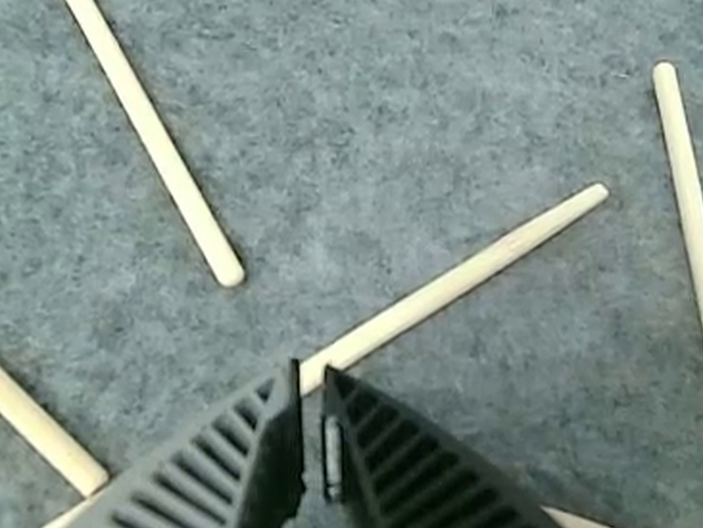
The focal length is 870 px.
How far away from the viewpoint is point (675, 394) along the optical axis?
0.558ft

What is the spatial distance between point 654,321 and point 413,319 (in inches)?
1.99

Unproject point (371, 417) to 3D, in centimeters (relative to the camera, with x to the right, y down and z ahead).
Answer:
(0.3, 2.1, 11.7)

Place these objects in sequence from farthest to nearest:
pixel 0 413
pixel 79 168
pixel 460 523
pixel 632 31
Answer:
pixel 632 31 → pixel 79 168 → pixel 0 413 → pixel 460 523

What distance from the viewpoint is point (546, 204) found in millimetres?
186

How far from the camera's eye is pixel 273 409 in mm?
117

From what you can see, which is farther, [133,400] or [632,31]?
[632,31]

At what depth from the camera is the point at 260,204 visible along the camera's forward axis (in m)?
0.181

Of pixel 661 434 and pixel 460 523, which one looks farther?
pixel 661 434

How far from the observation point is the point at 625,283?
179 millimetres

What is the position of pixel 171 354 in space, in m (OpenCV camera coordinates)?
(-0.034, 0.017, 0.167)

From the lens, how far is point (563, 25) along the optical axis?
207mm

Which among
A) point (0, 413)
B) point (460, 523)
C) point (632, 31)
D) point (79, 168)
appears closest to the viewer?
point (460, 523)

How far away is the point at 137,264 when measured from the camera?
0.571 feet

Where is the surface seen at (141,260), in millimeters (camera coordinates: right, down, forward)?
(-42, -1, 174)

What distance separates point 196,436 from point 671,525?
0.318 feet

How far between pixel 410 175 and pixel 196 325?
0.055m

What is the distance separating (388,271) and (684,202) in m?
0.068

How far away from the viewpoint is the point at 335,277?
17.6cm

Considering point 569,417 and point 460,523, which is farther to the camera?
point 569,417

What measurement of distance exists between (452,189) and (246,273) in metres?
0.048

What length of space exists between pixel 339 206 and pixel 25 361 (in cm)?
6.8

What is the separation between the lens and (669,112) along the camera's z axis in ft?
0.647
